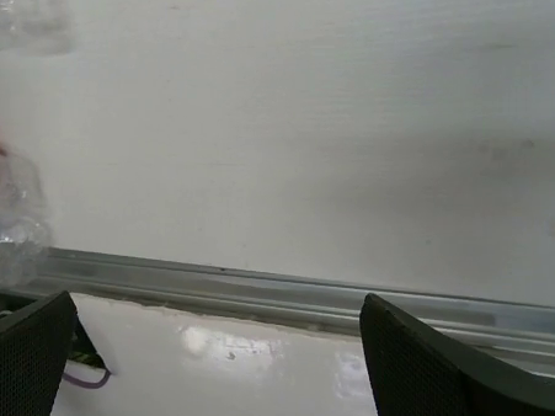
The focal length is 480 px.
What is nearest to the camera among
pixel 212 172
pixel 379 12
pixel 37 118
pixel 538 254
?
pixel 379 12

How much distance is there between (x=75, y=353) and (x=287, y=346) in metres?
0.304

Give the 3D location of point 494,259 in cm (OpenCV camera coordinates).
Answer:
(12.9, 3.1, 29.6)

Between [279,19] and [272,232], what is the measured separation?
14.4 cm

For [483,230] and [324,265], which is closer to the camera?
[483,230]

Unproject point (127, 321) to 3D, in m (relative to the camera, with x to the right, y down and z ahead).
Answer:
(-0.155, 0.118, 0.481)

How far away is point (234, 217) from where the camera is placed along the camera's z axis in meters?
0.357

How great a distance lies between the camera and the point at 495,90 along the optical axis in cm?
24.9

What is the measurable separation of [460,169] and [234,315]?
0.232 metres

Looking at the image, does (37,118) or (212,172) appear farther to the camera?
(37,118)

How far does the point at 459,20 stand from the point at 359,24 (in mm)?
47

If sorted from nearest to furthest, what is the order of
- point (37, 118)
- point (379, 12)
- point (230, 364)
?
point (379, 12) < point (37, 118) < point (230, 364)

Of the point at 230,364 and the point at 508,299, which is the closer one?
the point at 508,299

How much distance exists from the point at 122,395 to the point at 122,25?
1.494 feet

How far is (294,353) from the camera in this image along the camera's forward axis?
408 mm

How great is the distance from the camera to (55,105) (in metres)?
0.367

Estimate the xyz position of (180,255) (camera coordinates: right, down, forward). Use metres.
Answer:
(-0.083, 0.040, 0.404)

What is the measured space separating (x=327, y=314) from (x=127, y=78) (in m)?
0.228

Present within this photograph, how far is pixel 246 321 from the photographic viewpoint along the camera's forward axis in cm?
41.3

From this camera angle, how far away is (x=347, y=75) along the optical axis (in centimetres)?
27.2

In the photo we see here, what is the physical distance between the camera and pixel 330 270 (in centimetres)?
35.0

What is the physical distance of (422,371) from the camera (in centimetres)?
9.9

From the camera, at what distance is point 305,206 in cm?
32.8
